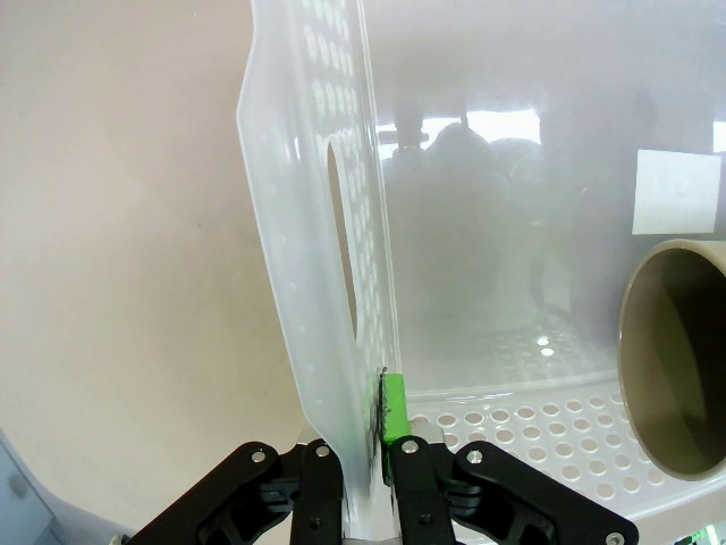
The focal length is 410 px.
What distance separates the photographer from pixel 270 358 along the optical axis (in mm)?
201

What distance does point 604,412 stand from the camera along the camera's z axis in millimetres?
163

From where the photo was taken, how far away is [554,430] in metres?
0.160

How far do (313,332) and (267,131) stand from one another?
0.042 metres

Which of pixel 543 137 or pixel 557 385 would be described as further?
pixel 557 385

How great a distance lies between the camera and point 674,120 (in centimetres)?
13.0

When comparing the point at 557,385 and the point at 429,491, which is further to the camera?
the point at 557,385

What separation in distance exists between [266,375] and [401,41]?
16.9 cm

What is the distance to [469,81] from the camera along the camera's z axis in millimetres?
140

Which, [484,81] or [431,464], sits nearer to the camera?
[431,464]

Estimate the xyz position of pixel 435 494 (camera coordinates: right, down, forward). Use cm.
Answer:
(1.6, 4.9, 8.3)

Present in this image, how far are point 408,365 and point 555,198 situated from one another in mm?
102

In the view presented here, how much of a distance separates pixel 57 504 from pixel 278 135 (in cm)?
58.1

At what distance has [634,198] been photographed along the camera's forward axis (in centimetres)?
14.7

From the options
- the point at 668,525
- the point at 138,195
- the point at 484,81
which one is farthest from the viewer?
the point at 668,525

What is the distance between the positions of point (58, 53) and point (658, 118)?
0.959ft

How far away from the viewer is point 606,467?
13.5cm

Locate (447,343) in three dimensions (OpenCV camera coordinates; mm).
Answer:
(40, 30, 187)

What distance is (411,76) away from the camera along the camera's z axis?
14.3 centimetres

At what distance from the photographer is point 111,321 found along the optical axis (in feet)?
0.694

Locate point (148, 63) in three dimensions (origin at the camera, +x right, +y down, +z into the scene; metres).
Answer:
(-0.097, -0.097, 0.150)

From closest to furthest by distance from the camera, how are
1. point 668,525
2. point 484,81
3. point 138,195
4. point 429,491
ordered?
point 429,491
point 484,81
point 138,195
point 668,525

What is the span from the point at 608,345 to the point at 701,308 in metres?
0.053
